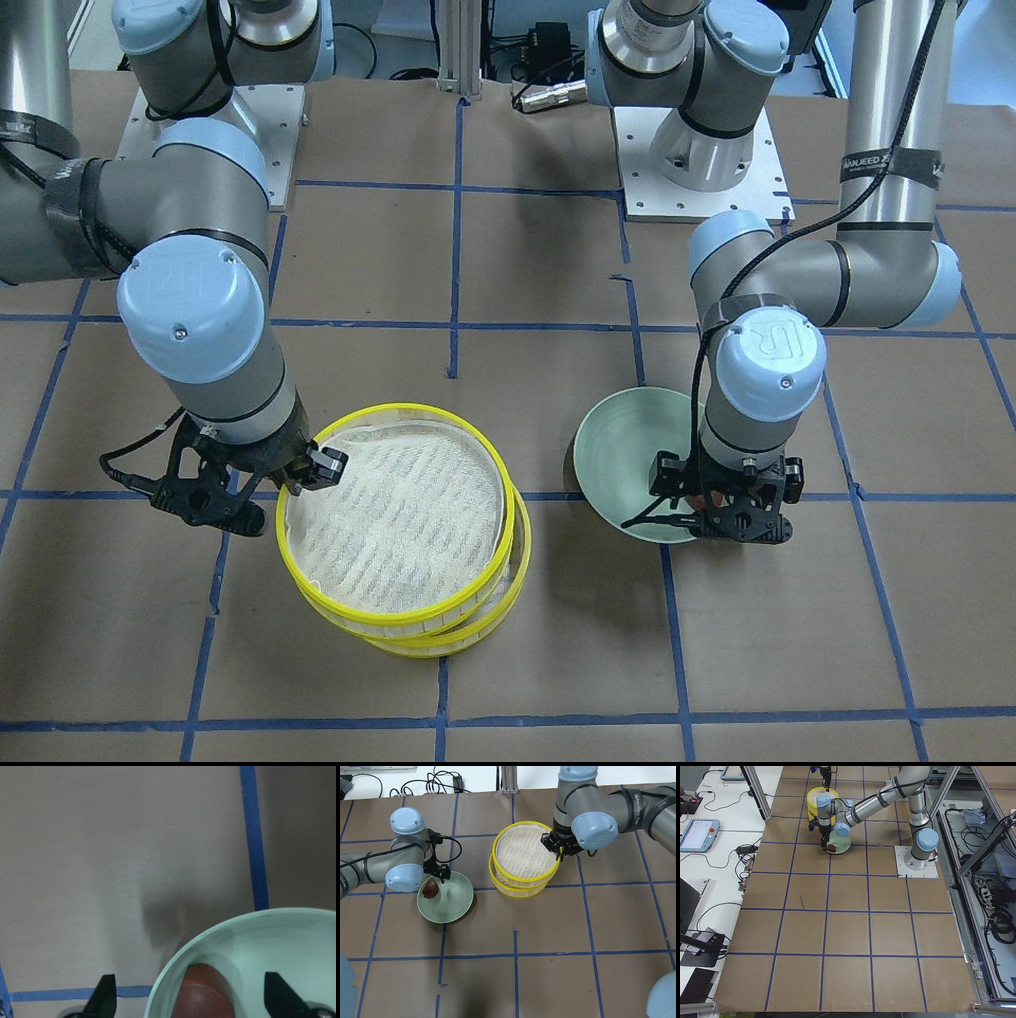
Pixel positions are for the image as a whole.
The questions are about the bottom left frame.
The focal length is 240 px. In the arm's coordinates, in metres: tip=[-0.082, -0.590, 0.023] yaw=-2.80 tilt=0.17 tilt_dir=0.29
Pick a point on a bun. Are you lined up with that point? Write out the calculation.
Bun: at (202, 994)
Going straight down, the gripper lands at: (188, 980)
Offset right in the image ≈ 0.009 m
Offset up in the image ≈ -0.004 m
Image right, in the arm's axes = (cos(yaw), sin(yaw)) = (cos(-2.80), sin(-2.80)) = (-0.942, -0.335)
Image up, in the arm's axes = (-sin(yaw), cos(yaw)) = (0.335, -0.942)
Move = offset right × image right + offset up × image up = 0.009 × (-0.942, -0.335) + (-0.004) × (0.335, -0.942) = (-0.010, 0.001) m
New position = tip + move = (-0.082, -0.590) + (-0.010, 0.001) = (-0.092, -0.589) m
Length of the move = √((-0.010)² + 0.001²) = 0.010 m
Lined up (within 0.02 m)? 0.010 < 0.02, so yes
